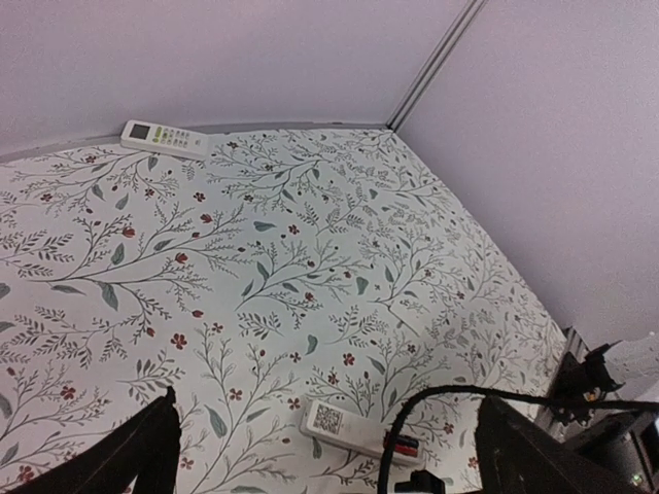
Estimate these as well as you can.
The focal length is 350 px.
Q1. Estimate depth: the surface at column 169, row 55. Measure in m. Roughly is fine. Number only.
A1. 0.43

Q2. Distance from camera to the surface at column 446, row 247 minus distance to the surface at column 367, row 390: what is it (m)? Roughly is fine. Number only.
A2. 0.27

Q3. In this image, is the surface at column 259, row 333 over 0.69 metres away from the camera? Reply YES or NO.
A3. NO

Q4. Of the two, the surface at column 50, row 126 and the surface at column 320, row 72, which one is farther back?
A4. surface at column 320, row 72

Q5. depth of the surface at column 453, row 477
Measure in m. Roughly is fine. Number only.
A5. 0.35

